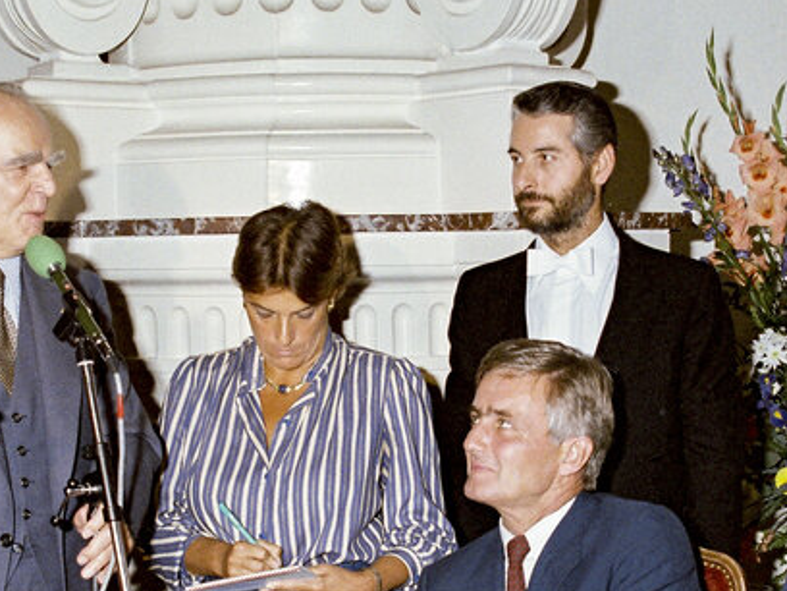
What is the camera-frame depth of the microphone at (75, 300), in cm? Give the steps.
Edges: (32, 237), (116, 357)
True size parallel to the image plane ≈ 24.2 cm
Size in pixels = √((116 − 32)² + (357 − 237)²) = 146 px
Focal length ≈ 1660 px
Distance = focal length × true size ÷ size in pixels = 1660 × 24.2 ÷ 146 = 275.2 cm
